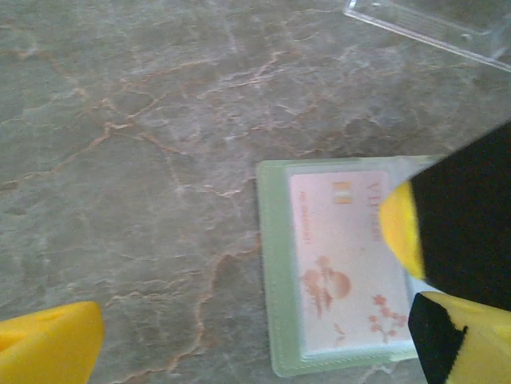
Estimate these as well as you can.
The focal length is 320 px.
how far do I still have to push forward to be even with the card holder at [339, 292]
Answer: 4.8cm
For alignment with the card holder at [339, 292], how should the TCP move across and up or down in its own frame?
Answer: 4.1cm to the right, then 3.9cm down
